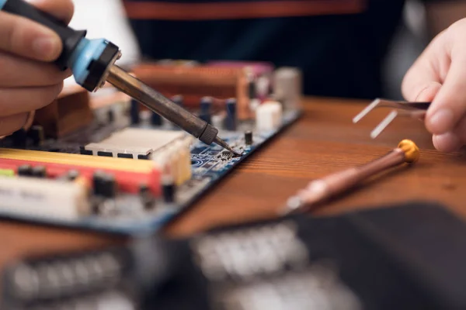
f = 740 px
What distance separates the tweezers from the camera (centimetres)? 38.7 cm.
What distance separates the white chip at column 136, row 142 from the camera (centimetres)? 41.0 cm.
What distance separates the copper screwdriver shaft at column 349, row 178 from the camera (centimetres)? 35.5 cm.
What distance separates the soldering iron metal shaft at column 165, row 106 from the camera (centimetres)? 39.1 cm.
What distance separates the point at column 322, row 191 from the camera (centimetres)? 34.1 cm.
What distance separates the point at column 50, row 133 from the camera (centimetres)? 44.4 cm.
